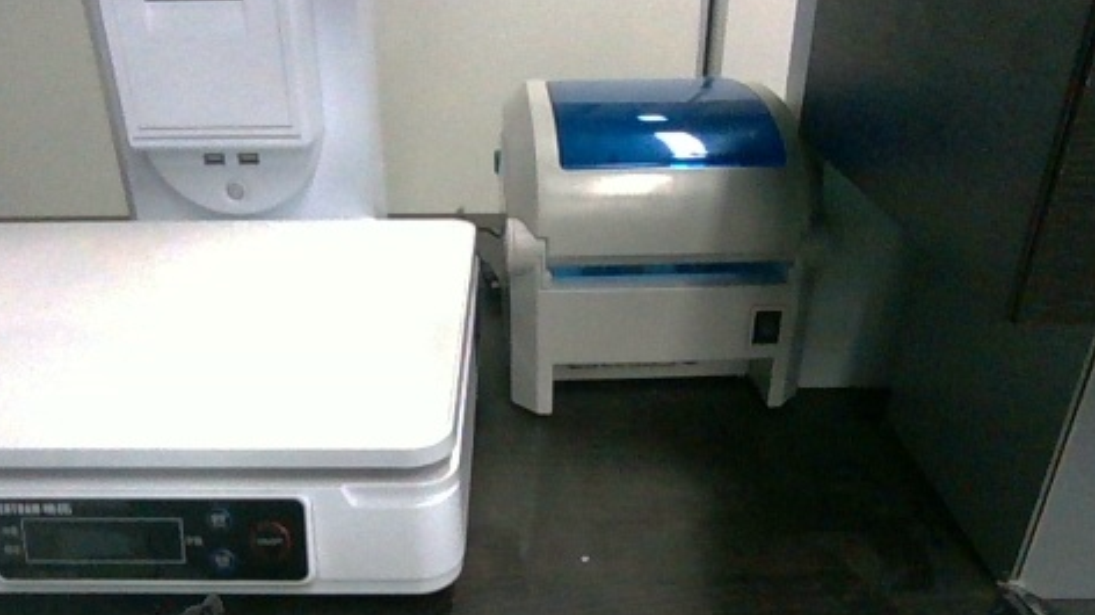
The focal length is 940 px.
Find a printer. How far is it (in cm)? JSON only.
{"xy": [657, 196], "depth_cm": 49.7}
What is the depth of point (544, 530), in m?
0.47
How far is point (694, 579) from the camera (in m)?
0.44
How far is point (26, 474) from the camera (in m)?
0.37
